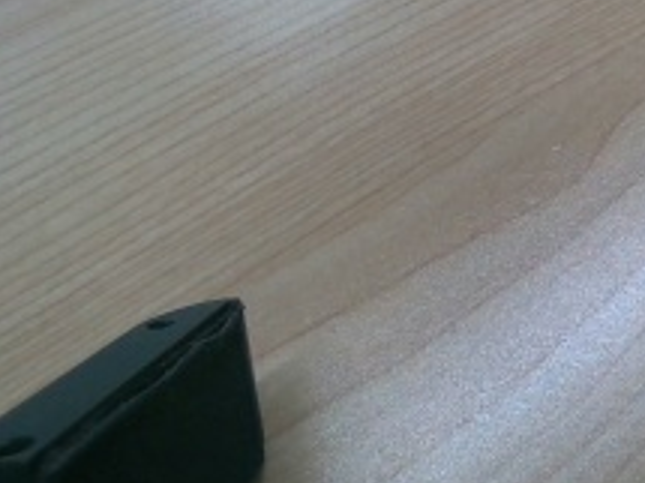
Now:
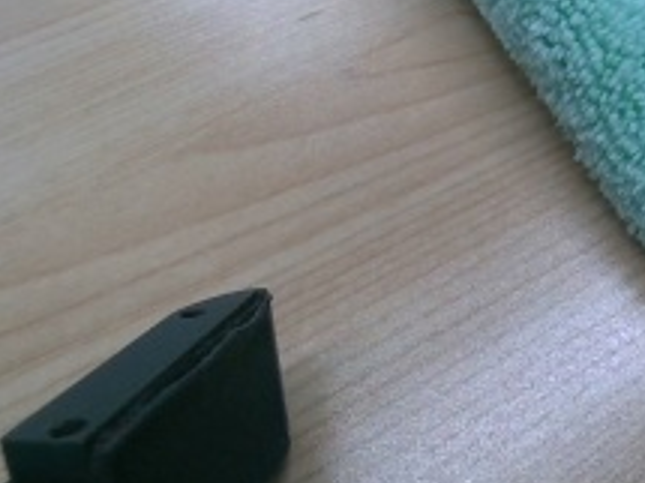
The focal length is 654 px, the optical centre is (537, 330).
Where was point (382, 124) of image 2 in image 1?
out of view
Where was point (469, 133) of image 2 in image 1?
out of view
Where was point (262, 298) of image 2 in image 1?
on the gripper
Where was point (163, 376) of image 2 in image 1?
on the gripper
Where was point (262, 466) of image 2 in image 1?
on the gripper
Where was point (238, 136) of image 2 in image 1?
out of view
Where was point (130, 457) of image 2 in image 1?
on the gripper
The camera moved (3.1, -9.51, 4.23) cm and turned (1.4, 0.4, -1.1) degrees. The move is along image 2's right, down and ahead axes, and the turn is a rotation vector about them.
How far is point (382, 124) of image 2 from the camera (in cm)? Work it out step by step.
In image 1: out of view, so can't triangulate
Depth by eye ~ 12.2 cm
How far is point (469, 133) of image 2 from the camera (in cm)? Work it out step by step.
In image 1: out of view, so can't triangulate
Depth by eye ~ 12.2 cm
